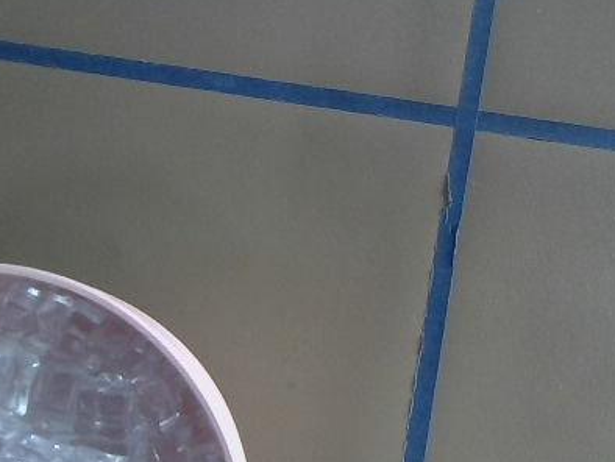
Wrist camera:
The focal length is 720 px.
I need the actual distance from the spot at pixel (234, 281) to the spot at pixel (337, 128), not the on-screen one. ~9.0 cm.
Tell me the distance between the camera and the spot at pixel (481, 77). ~34.4 cm.
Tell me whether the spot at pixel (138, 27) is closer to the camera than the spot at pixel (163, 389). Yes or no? No.
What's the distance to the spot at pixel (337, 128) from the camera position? ~35.3 cm.
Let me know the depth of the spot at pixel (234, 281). ~35.9 cm.
